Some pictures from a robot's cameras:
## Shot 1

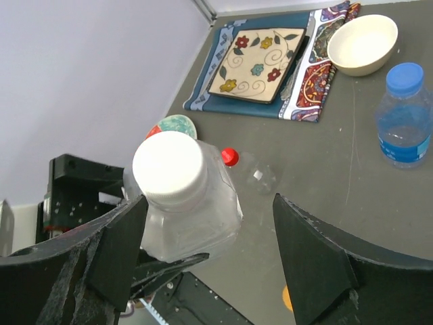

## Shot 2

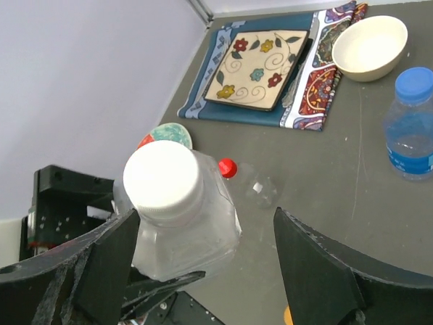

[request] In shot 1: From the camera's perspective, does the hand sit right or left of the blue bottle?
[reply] left
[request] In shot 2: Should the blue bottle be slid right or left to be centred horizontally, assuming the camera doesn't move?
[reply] left
